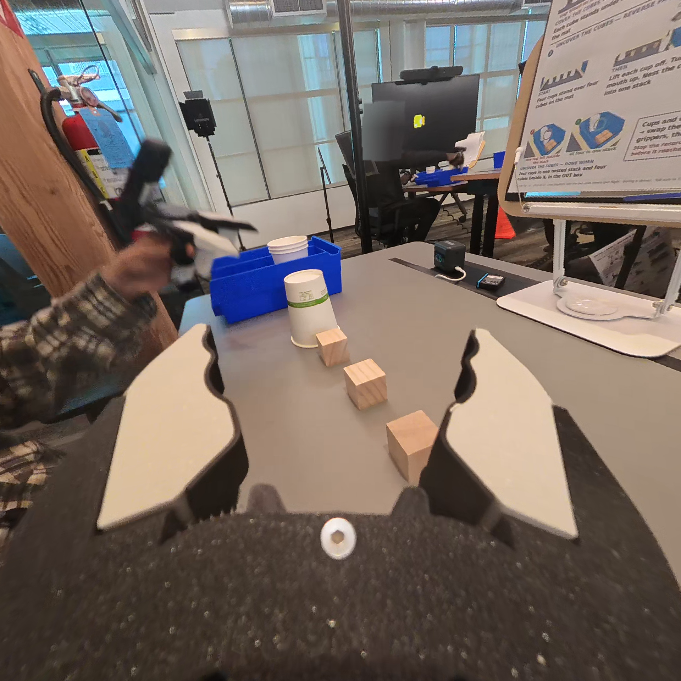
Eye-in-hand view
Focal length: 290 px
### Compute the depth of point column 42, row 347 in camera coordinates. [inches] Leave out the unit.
14.7

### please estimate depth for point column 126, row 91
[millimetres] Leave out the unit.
3508

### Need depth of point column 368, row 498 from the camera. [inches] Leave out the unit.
9.8

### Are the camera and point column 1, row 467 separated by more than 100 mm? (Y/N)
Y

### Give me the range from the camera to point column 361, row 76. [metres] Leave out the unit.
4.638

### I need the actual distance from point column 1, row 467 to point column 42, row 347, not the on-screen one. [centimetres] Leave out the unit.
14.7

